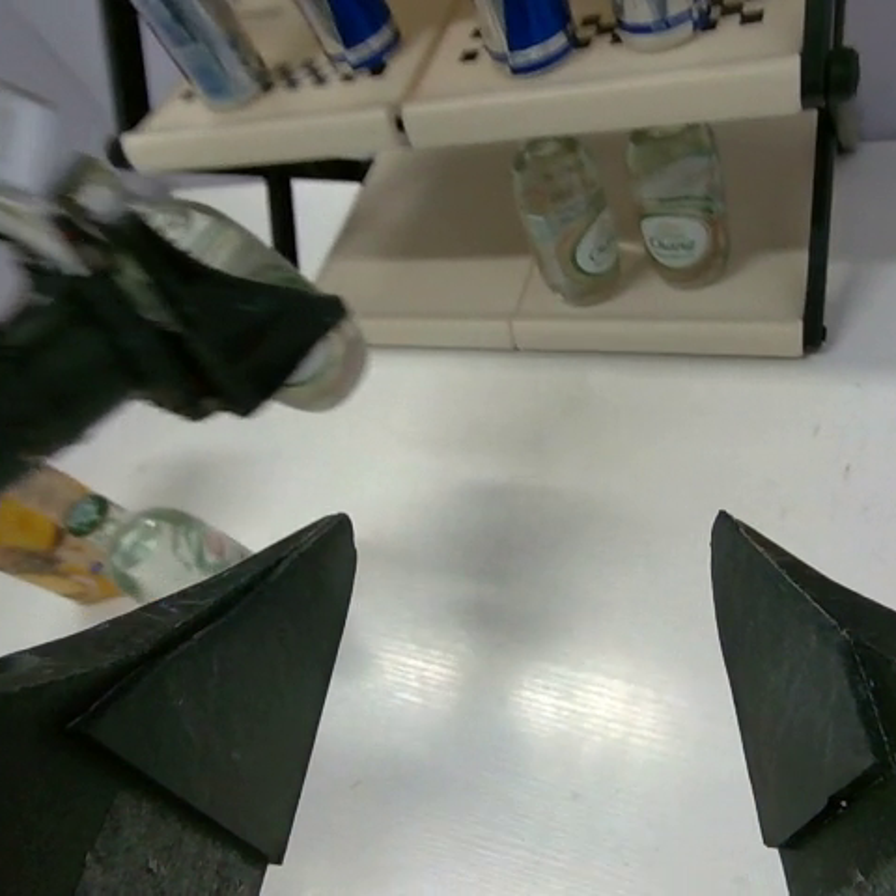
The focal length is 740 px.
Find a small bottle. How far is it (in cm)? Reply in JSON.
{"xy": [159, 549], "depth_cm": 45.3}
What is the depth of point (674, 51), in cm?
38.9
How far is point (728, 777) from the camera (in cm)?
41.0
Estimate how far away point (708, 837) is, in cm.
39.8
